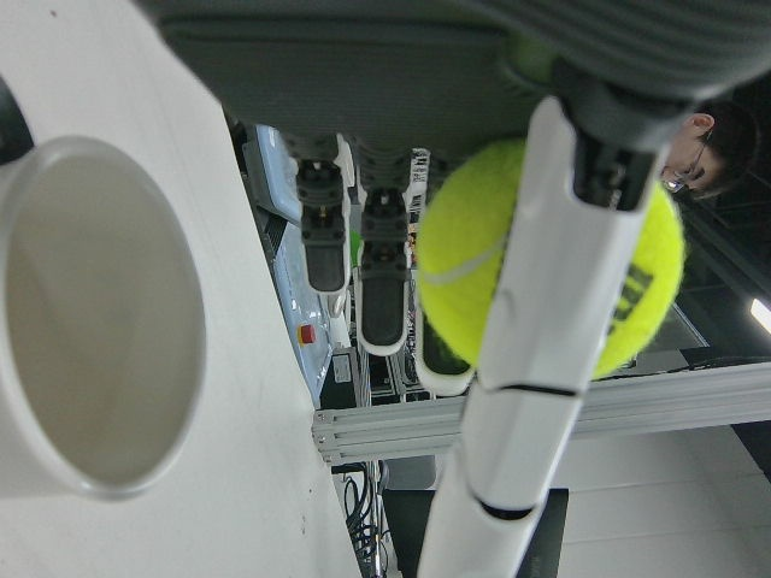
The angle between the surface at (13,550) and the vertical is 90 degrees.
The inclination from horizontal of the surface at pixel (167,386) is 90 degrees.
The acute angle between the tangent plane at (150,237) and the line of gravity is 11 degrees.
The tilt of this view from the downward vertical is 84 degrees.
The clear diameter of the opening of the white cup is 8.4 cm.
